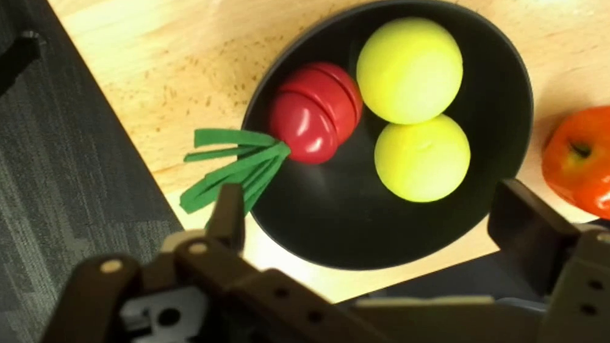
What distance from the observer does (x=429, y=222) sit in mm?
291

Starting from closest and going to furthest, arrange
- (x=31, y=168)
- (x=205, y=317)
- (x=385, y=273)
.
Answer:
(x=205, y=317), (x=385, y=273), (x=31, y=168)

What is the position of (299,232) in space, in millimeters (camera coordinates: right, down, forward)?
(-3, 38, 280)

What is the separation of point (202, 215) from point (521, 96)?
211 millimetres

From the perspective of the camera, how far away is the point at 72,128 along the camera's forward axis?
1063mm

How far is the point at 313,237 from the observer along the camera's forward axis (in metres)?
0.284

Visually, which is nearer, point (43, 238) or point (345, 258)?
point (345, 258)

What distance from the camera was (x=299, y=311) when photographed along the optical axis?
0.080 metres

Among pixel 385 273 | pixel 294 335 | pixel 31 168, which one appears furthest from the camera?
pixel 31 168

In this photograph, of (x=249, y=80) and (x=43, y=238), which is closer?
(x=249, y=80)

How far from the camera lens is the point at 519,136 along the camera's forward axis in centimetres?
25.2

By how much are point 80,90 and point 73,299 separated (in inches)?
42.06

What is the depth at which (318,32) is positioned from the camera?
237 millimetres

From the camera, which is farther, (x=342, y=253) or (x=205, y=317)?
(x=342, y=253)

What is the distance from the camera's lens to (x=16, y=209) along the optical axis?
1.148m

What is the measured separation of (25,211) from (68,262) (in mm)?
181

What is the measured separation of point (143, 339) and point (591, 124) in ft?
0.942

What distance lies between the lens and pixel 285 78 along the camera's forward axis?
0.246 metres

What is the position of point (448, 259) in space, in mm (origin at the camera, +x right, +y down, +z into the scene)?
(114, 70, 355)

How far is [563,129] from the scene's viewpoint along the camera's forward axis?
0.295m

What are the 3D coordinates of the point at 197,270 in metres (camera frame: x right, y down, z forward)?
(-0.024, 0.022, 0.099)

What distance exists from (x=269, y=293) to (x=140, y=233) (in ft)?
3.988

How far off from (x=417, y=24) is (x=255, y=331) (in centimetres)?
18.9
